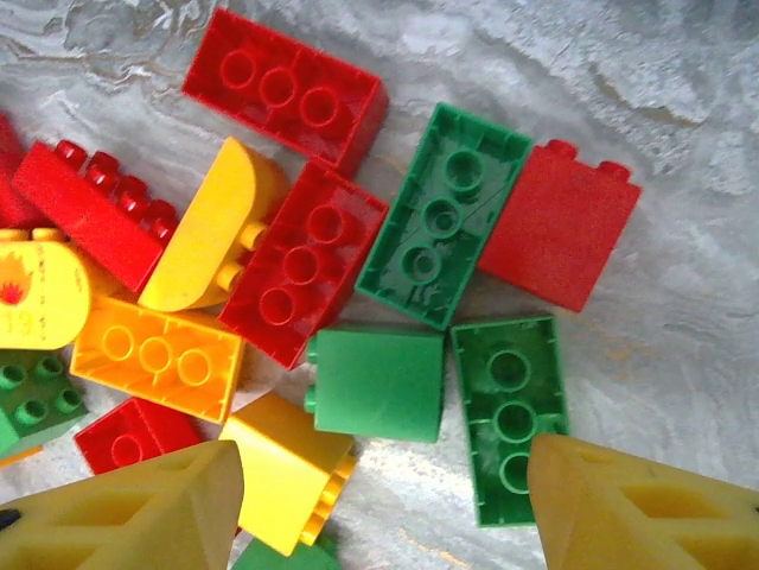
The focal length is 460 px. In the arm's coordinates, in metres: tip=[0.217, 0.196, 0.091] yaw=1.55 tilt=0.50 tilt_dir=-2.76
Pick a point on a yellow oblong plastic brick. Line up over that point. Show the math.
Yellow oblong plastic brick: pixel (241, 192)
Going straight down, the gripper lands at: (417, 407)
Error right in the image ≈ -0.054 m
Error up in the image ≈ 0.067 m
Image right, in the arm's axes = (cos(yaw), sin(yaw)) = (cos(1.55), sin(1.55)) = (0.021, 1.000)
Image up, in the arm's axes = (-sin(yaw), cos(yaw)) = (-1.000, 0.021)
Move = error right × image right + error up × image up = -0.054 × (0.021, 1.000) + 0.067 × (-1.000, 0.021) = (-0.068, -0.053) m
New position = tip + move = (0.217, 0.196) + (-0.068, -0.053) = (0.149, 0.143) m
Length of the move = √((-0.068)² + (-0.053)²) = 0.086 m
Lined up before moving (within 0.02 m)? 0.086 ≥ 0.02, so no
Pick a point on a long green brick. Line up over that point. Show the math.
Long green brick: pixel (470, 159)
Going straight down, the gripper lands at: (417, 407)
Error right in the image ≈ 0.017 m
Error up in the image ≈ 0.074 m
Image right, in the arm's axes = (cos(yaw), sin(yaw)) = (cos(1.55), sin(1.55)) = (0.021, 1.000)
Image up, in the arm's axes = (-sin(yaw), cos(yaw)) = (-1.000, 0.021)
Move = error right × image right + error up × image up = 0.017 × (0.021, 1.000) + 0.074 × (-1.000, 0.021) = (-0.074, 0.019) m
New position = tip + move = (0.217, 0.196) + (-0.074, 0.019) = (0.143, 0.215) m
Length of the move = √((-0.074)² + 0.019²) = 0.076 m
Lined up before moving (within 0.02 m)? 0.076 ≥ 0.02, so no
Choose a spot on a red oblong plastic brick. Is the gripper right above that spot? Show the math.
Red oblong plastic brick: pixel (293, 287)
Going straight down, the gripper lands at: (417, 407)
Error right in the image ≈ -0.043 m
Error up in the image ≈ 0.036 m
Image right, in the arm's axes = (cos(yaw), sin(yaw)) = (cos(1.55), sin(1.55)) = (0.021, 1.000)
Image up, in the arm's axes = (-sin(yaw), cos(yaw)) = (-1.000, 0.021)
Move = error right × image right + error up × image up = -0.043 × (0.021, 1.000) + 0.036 × (-1.000, 0.021) = (-0.037, -0.042) m
New position = tip + move = (0.217, 0.196) + (-0.037, -0.042) = (0.180, 0.154) m
Length of the move = √((-0.037)² + (-0.042)²) = 0.056 m
Lined up (within 0.02 m)? 0.056 ≥ 0.02, so no
